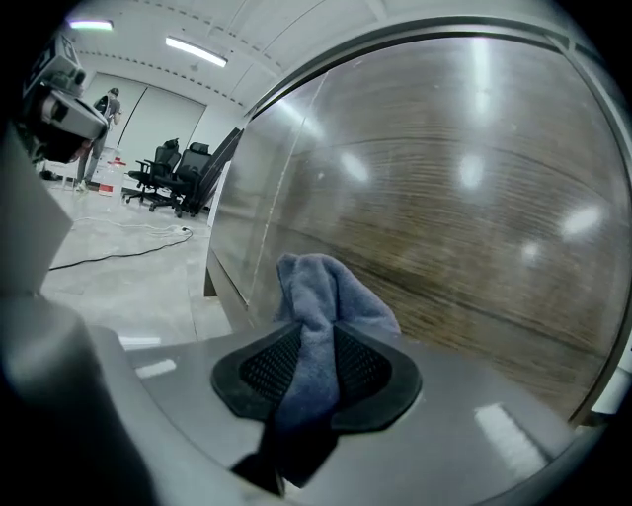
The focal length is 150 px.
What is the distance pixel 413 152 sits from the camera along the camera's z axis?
8.4 centimetres

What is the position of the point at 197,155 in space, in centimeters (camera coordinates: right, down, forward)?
(-180.9, -138.2, 153.4)

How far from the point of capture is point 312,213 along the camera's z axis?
0.140 meters

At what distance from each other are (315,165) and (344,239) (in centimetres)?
9.4

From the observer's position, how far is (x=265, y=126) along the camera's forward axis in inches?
10.87

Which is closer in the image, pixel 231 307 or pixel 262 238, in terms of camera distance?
pixel 262 238

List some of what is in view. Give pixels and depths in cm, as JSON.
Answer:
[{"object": "blue cloth", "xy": [324, 288], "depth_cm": 11.0}]

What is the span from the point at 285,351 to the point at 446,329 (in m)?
0.094

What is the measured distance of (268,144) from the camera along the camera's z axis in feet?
0.792

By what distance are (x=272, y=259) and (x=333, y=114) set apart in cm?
19.5

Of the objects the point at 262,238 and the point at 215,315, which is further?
the point at 215,315

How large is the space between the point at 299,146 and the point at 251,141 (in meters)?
0.258

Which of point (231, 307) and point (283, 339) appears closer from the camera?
point (283, 339)

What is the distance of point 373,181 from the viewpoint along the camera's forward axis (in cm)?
10.3

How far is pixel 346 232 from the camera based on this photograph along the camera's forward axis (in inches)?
4.45

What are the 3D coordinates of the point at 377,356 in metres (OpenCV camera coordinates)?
(0.027, 0.051, 0.060)

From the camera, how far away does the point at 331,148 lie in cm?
13.6

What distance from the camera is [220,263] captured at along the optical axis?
332mm
